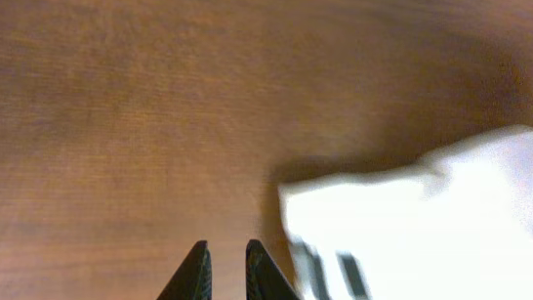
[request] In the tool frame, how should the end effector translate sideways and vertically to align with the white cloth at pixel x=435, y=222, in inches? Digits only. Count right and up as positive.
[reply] 5.0, -2.2
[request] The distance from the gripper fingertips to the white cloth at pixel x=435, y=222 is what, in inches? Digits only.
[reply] 6.3
